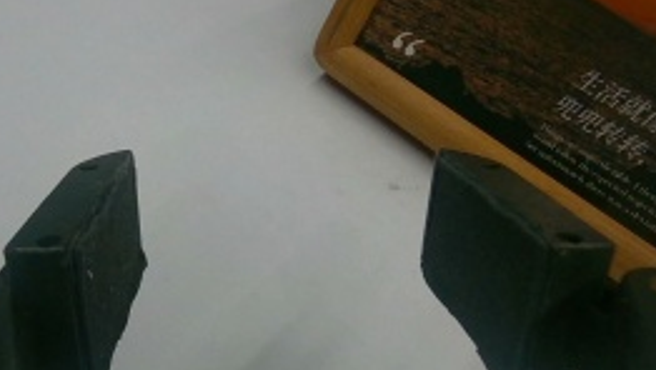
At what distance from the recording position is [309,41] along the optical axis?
0.253 metres

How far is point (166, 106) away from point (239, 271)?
0.259ft

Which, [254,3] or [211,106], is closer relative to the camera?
[211,106]

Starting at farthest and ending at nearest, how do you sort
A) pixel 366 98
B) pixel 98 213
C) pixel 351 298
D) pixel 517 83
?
pixel 366 98, pixel 517 83, pixel 351 298, pixel 98 213

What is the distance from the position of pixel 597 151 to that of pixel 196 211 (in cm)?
13.0

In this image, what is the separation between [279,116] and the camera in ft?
0.702

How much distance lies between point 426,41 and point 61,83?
138mm

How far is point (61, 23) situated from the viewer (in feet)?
0.742

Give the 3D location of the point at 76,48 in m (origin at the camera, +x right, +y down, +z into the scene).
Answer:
(-0.104, -0.057, 0.216)

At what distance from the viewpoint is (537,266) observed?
81mm

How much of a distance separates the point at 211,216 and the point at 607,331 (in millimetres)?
122

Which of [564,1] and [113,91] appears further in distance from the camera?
[113,91]

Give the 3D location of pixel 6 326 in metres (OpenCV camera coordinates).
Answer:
(-0.039, 0.017, 0.060)

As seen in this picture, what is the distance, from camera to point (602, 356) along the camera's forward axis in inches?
3.06

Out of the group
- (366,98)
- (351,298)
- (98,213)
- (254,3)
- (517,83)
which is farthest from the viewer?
(254,3)

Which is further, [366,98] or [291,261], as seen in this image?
[366,98]

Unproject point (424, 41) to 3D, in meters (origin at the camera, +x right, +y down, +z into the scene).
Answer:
(0.033, -0.051, 0.205)

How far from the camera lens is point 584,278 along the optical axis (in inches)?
3.14

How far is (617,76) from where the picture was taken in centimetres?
18.1

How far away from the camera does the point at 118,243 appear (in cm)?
8.7

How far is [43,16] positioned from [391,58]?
15.1 cm

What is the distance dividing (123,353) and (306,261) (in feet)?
0.202

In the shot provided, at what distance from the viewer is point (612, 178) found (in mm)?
187
